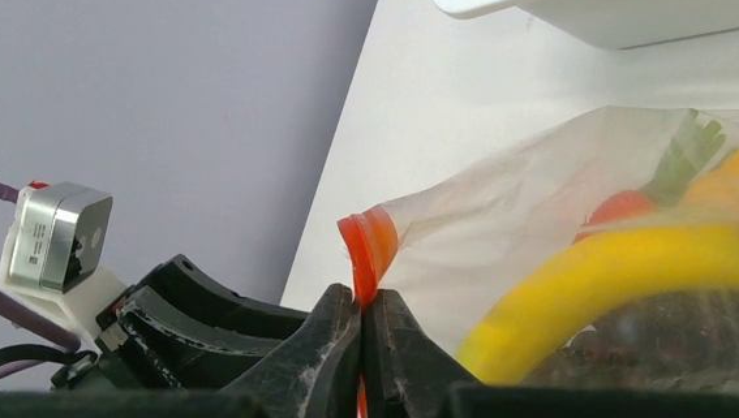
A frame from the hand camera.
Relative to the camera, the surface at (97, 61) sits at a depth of 58.9 centimeters.
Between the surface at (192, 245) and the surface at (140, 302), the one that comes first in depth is the surface at (140, 302).
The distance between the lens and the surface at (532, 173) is 42.1 centimeters.
